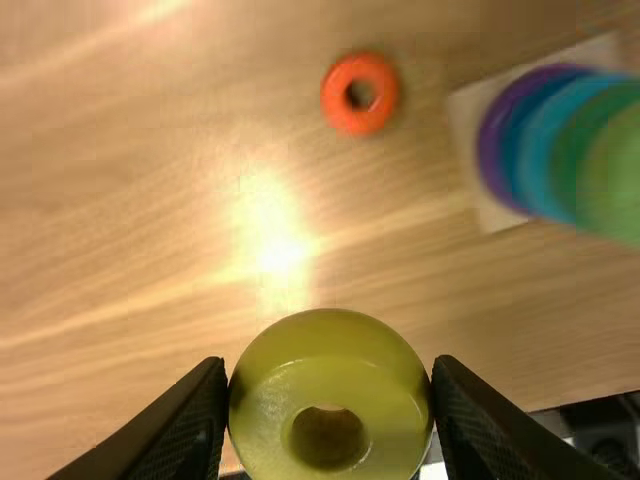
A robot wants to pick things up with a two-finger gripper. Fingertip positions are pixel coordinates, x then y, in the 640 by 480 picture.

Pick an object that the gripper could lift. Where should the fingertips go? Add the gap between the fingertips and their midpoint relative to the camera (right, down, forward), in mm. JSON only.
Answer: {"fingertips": [[333, 144], [388, 40]], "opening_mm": 64, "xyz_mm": [21, -82, 222]}

